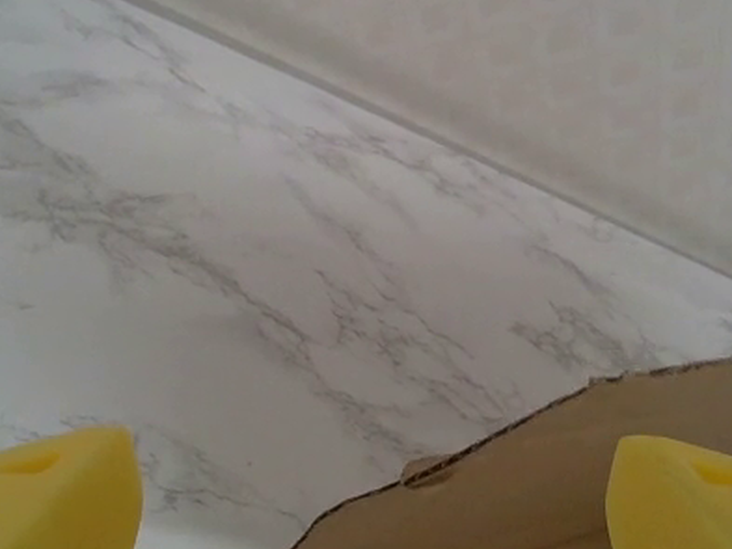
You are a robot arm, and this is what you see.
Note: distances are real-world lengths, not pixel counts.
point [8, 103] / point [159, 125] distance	9cm
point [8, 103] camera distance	45cm
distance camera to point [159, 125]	49cm
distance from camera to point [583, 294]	60cm
